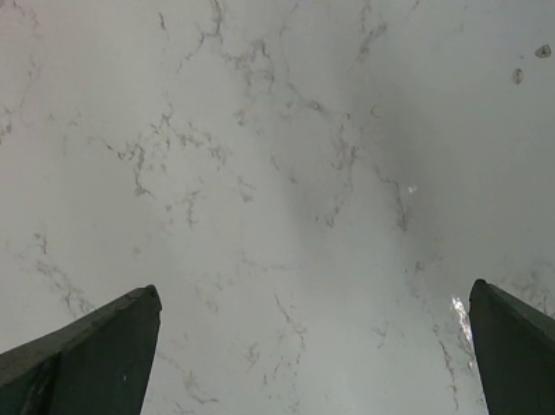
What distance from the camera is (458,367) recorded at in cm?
22.5

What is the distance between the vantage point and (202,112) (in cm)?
24.5

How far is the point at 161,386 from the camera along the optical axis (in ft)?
0.933

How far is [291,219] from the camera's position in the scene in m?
0.240

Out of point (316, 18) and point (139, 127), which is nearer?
point (316, 18)

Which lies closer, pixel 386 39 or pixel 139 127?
pixel 386 39

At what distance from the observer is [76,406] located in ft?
0.327

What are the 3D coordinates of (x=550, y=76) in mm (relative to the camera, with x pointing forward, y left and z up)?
(192, -100, 48)

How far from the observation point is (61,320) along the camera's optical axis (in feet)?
0.982

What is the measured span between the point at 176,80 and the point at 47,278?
0.132 metres

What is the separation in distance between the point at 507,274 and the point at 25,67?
243 millimetres

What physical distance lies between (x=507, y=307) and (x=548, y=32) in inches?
4.81

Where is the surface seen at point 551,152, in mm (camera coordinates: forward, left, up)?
(197, -103, 21)

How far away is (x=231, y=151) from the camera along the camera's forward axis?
0.800 ft

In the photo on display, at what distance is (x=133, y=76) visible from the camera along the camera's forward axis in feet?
0.833

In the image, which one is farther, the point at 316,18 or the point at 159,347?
the point at 159,347

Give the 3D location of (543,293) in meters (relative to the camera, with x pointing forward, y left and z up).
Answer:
(0.207, -0.106, -0.034)

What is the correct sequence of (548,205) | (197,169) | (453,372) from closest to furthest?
(548,205), (453,372), (197,169)

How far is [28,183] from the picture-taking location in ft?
0.946

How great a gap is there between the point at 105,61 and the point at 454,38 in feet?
0.511

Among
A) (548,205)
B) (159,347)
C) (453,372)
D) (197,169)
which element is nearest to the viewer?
(548,205)

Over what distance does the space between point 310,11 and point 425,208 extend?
0.091 meters

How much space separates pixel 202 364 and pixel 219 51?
15.0 centimetres
